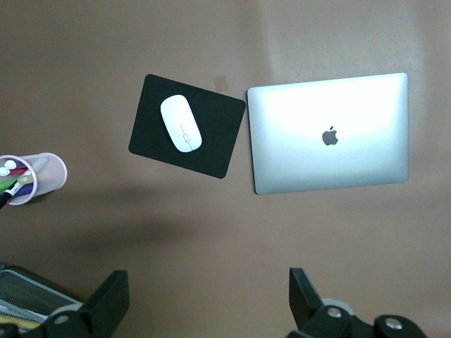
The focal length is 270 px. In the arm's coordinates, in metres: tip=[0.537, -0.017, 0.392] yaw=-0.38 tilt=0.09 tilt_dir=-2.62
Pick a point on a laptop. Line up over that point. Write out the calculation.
Laptop: at (328, 132)
Spot straight below the gripper: (234, 171)
Gap right in the picture ≈ 0.185 m
Gap up in the picture ≈ 0.076 m
Picture right, in the arm's axes = (cos(yaw), sin(yaw)) = (cos(-0.38), sin(-0.38)) = (0.929, -0.371)
Picture up, in the arm's axes = (-sin(yaw), cos(yaw)) = (0.371, 0.929)
Move = gap right × picture right + gap up × picture up = 0.185 × (0.929, -0.371) + 0.076 × (0.371, 0.929) = (0.200, 0.002) m
Target = tip + move = (0.537, -0.017) + (0.200, 0.002) = (0.737, -0.015) m
Distance to move = √(0.200² + 0.002²) = 0.200 m
Already lined up (within 0.02 m)? 0.200 ≥ 0.02, so no
